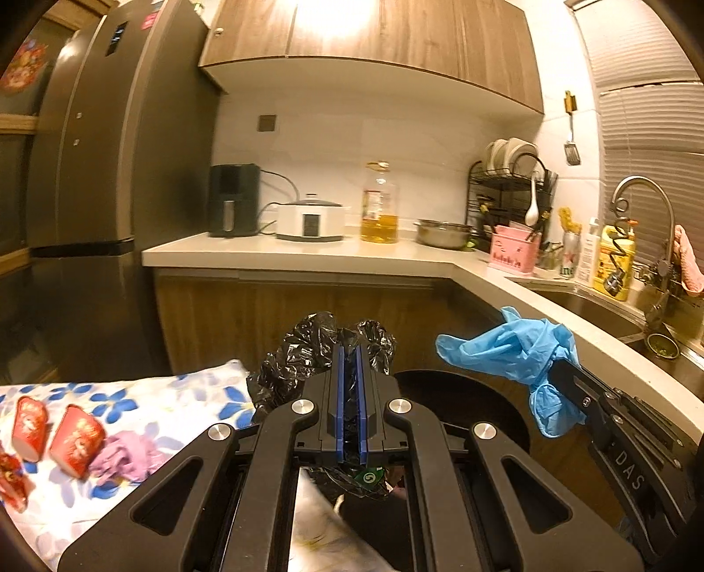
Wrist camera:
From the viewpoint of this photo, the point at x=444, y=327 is 84.7 centimetres away.
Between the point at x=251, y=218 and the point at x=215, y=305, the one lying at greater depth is the point at x=251, y=218.
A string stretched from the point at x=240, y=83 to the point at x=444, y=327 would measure 135.0 centimetres.
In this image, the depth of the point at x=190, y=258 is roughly 70.6 centimetres.
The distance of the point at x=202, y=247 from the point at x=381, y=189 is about 70.4 centimetres.
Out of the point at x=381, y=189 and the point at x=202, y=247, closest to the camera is the point at x=202, y=247.
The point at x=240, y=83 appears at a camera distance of 91.9 centimetres.
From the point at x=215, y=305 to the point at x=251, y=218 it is 42.9 centimetres.
